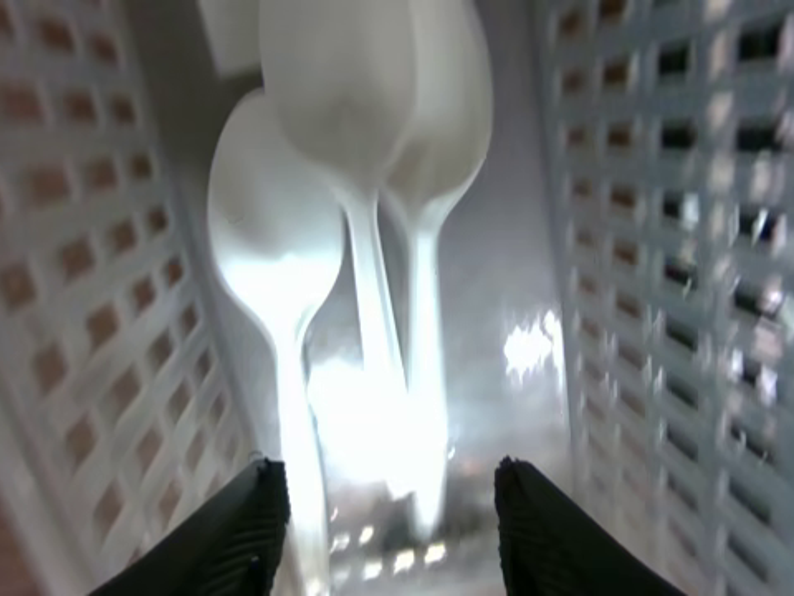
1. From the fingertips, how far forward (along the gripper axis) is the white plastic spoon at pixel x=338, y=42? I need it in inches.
3.0 inches
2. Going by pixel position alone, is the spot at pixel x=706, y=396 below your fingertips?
no
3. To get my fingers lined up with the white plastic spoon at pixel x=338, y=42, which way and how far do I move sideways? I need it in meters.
0.011 meters left
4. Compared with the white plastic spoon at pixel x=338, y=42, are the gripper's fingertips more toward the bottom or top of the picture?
bottom
